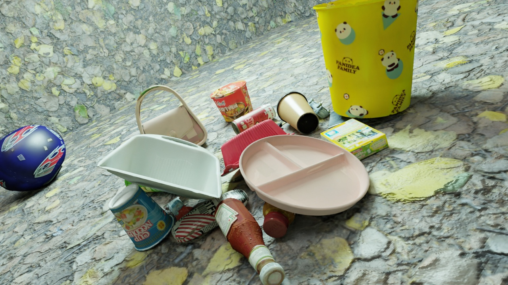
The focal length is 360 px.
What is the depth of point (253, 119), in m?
1.09
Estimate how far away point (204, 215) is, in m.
0.69
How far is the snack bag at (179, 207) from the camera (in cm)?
80.4
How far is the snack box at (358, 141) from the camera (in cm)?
78.1
